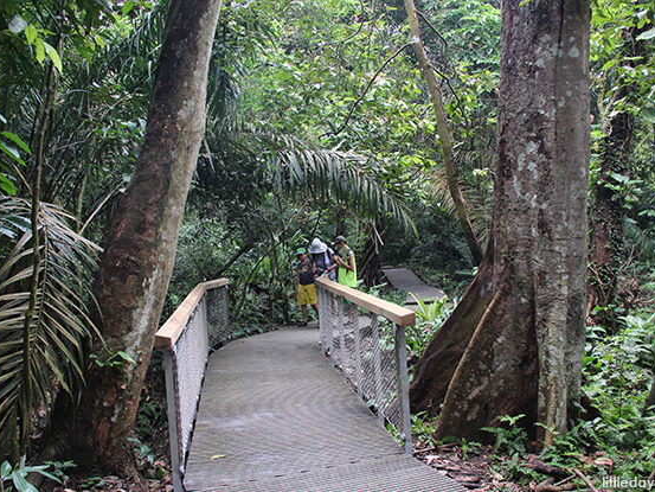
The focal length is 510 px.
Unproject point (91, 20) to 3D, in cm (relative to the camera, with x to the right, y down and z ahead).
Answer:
(-145, -139, 316)

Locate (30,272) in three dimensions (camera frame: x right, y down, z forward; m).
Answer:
(-1.72, 0.15, 2.97)

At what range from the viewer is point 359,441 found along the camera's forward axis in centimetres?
352

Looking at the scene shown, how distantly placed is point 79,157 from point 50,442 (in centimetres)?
266

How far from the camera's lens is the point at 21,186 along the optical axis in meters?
4.02

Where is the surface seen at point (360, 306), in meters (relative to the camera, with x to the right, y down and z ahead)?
(0.28, 0.51, 4.30)

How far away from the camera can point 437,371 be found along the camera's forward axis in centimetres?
444

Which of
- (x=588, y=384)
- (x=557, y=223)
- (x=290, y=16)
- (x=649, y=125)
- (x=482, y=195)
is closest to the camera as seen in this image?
(x=557, y=223)

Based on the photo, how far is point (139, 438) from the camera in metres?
4.74

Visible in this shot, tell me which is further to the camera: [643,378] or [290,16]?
[290,16]

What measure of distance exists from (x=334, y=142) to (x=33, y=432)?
7.83m

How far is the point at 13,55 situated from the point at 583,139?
3.88 m

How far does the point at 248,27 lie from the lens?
6.61 m

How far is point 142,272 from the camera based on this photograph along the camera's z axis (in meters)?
3.63

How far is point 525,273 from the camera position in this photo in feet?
12.1

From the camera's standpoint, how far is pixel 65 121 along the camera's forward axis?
17.0ft

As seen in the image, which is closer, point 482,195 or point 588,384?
point 588,384

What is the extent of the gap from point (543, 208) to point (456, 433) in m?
1.72

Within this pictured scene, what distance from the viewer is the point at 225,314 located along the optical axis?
27.8 ft

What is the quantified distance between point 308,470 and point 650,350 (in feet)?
13.8

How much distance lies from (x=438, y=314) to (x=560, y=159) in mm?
4096

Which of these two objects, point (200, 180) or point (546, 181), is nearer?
point (546, 181)

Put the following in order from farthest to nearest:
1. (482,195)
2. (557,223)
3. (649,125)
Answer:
(482,195)
(649,125)
(557,223)
